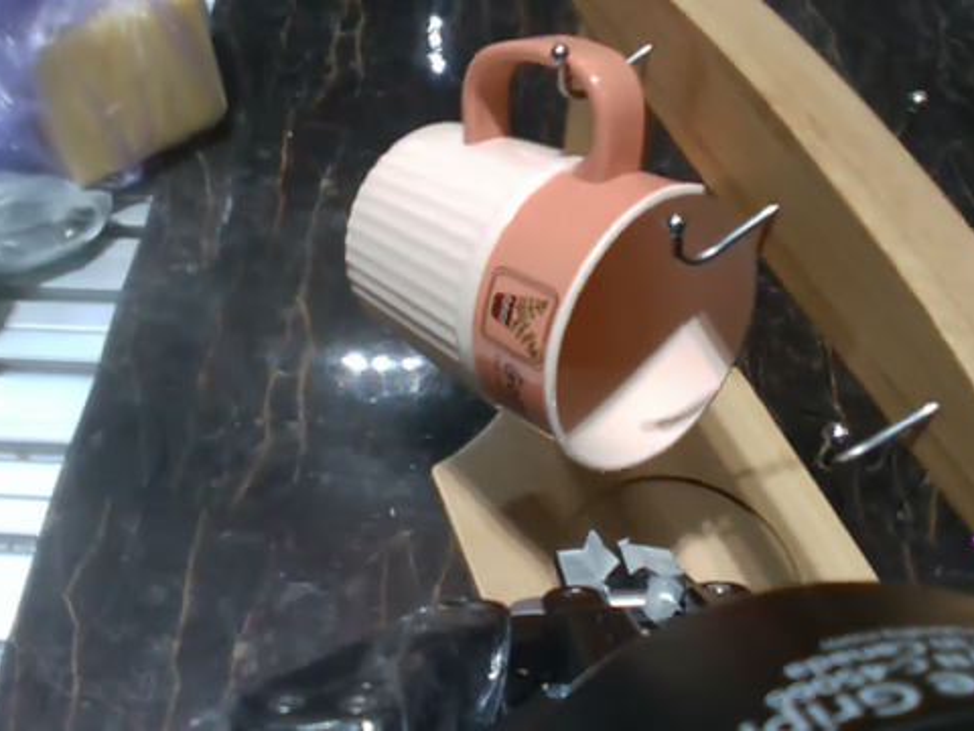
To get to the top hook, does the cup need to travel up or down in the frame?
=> up
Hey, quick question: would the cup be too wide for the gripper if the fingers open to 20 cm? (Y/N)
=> N.
